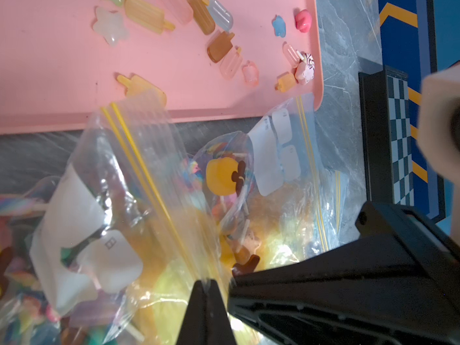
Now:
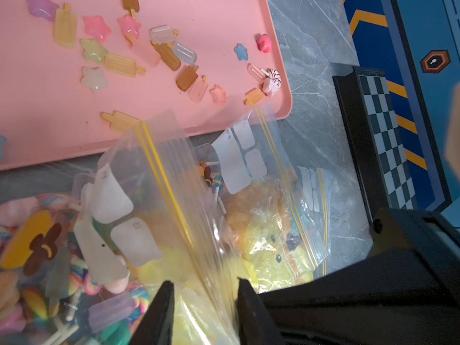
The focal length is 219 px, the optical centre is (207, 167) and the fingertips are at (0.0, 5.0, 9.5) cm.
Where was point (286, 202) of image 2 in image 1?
[314, 208]
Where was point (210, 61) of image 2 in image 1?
[246, 30]
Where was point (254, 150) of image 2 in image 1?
[290, 145]
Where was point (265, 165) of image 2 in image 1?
[299, 165]
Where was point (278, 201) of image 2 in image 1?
[306, 206]
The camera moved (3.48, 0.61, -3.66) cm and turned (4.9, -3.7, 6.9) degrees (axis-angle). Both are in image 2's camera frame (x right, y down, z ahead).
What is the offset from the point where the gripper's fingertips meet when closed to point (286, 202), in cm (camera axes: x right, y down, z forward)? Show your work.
Same point in image 1: (314, 208)
Lens distortion: small
Without the rotation = (314, 208) rotated by (-4.9, 3.7, -6.9) degrees = (340, 215)
Shift in x = 340 - 286 = 54 px
Pixels from centre = 340 - 207 = 133 px
Depth = (focal length * move right - pixels from centre * move ahead) / shift = (219 * 3.48 - 133 * (-3.66)) / 54 = (762.12 - (-486.78)) / 54 = 1248.9 / 54 = 23.1 cm
Right of the camera: about 8.4 cm
Down from the camera: about 3.5 cm
Offset = (right, down, depth) - fingertips = (8.4, 3.5, 23.1) - (0.0, 5.0, 9.5) = (8.4, -1.5, 13.6) cm
Would the fingertips close on that exact spot? no
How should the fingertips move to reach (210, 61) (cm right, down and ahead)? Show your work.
Same point in image 1: (246, 30)
Lens distortion: small
Without the rotation = (246, 30) rotated by (-4.9, 3.7, -6.9) degrees = (243, 49)
Shift in x = 243 - 210 = 33 px
Pixels from centre = 243 - 207 = 36 px
Depth = (focal length * move right - pixels from centre * move ahead) / shift = (219 * 3.48 - 36 * (-3.66)) / 33 = (762.12 - (-131.76)) / 33 = 893.88 / 33 = 27.1 cm
Right of the camera: about 0.4 cm
Down from the camera: about -12.3 cm
Offset = (right, down, depth) - fingertips = (0.4, -12.3, 27.1) - (0.0, 5.0, 9.5) = (0.4, -17.3, 17.6) cm
Would the fingertips close on that exact spot? no
